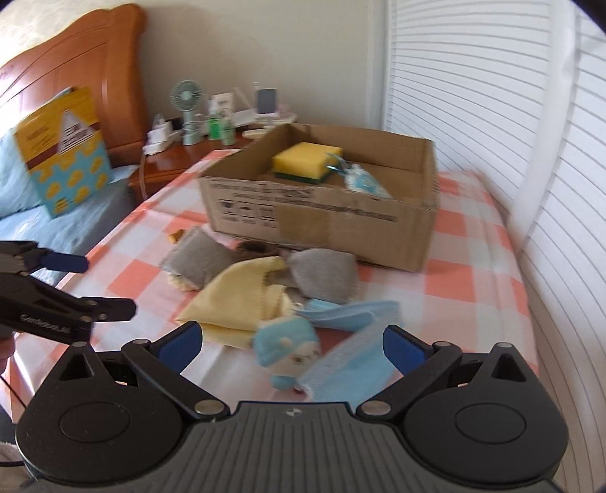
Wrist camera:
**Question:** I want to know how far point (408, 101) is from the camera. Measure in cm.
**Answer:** 70.1 cm

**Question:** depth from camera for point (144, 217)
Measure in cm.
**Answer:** 37.9 cm

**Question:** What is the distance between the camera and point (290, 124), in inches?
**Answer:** 17.7 in

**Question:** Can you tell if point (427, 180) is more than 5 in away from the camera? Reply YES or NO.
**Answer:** YES

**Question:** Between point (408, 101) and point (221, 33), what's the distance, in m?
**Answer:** 0.664 m

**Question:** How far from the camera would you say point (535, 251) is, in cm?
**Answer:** 28.1 cm

